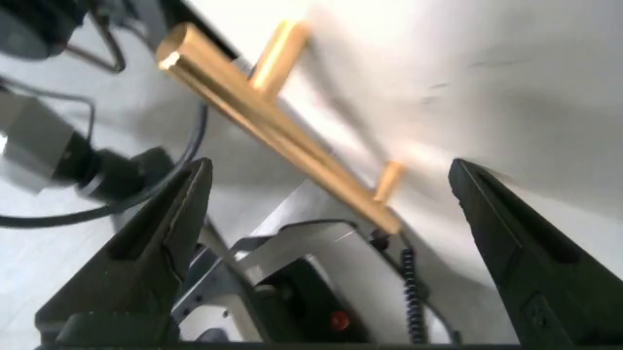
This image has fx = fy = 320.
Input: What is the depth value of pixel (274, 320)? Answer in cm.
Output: about 40.7 cm
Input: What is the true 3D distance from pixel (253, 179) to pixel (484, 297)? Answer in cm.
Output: about 63.0 cm
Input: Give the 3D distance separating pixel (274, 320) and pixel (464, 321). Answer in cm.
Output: about 41.3 cm
